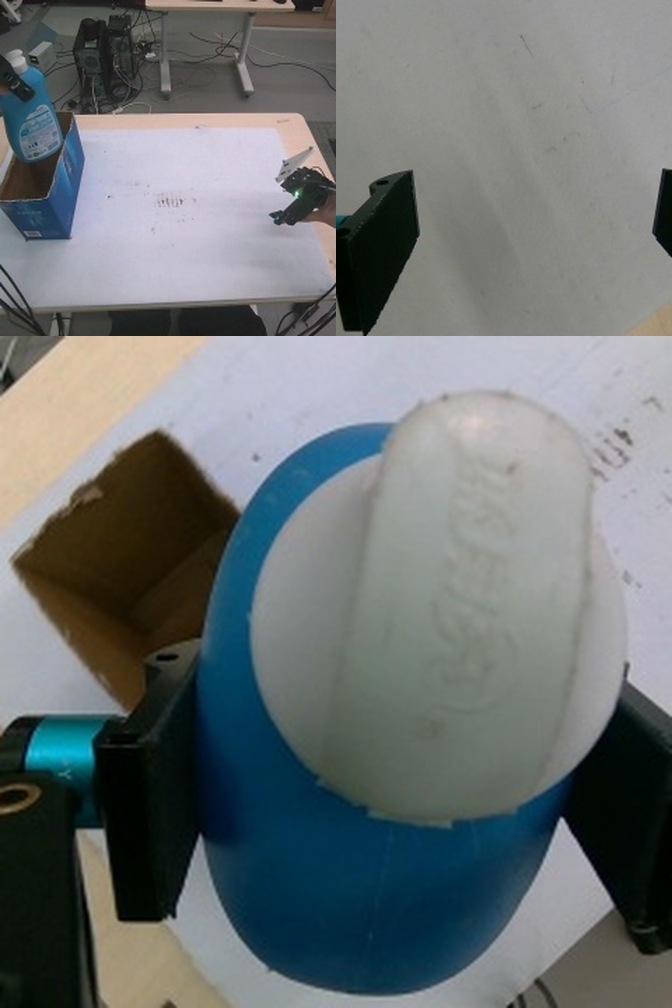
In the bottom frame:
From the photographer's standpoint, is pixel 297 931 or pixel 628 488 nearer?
pixel 297 931

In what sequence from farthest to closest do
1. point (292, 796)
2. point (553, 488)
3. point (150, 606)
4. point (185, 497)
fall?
point (150, 606)
point (185, 497)
point (292, 796)
point (553, 488)

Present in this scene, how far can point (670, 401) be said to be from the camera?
44.1 centimetres

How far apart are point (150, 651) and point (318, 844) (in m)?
0.350

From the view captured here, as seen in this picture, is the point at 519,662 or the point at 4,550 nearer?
the point at 519,662

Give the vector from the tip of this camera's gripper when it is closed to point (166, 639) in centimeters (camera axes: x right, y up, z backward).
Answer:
(-12.6, 3.0, -31.0)

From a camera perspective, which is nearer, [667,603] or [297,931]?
[297,931]

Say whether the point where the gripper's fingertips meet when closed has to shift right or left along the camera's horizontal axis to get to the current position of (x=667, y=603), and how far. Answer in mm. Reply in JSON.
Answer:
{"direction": "right", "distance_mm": 228}

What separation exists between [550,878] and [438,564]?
16.72 inches

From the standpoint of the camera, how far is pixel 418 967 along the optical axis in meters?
0.090

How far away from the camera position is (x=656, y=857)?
8.0 cm

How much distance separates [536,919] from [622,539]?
0.277 m

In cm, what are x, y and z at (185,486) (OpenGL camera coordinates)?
(-8.6, 10.7, -34.6)

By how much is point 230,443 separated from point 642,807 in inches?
16.58

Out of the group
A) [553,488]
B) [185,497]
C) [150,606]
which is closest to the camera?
[553,488]

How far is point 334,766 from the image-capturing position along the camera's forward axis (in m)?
0.067

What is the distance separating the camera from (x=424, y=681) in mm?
61

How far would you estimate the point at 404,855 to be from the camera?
0.080 meters

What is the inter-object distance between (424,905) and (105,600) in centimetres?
35.7

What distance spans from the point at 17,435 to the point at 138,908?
473 mm

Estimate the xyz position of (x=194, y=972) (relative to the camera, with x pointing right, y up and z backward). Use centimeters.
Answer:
(-10.1, -21.5, -43.1)

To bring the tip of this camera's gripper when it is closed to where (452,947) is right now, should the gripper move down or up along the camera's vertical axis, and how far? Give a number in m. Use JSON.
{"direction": "down", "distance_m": 0.033}

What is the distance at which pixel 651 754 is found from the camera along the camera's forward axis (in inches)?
3.19

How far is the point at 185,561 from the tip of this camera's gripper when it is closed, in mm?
342

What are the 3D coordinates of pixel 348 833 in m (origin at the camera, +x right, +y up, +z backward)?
(0.002, -0.021, -0.079)

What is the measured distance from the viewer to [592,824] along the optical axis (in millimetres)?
96

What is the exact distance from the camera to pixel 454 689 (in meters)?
0.061
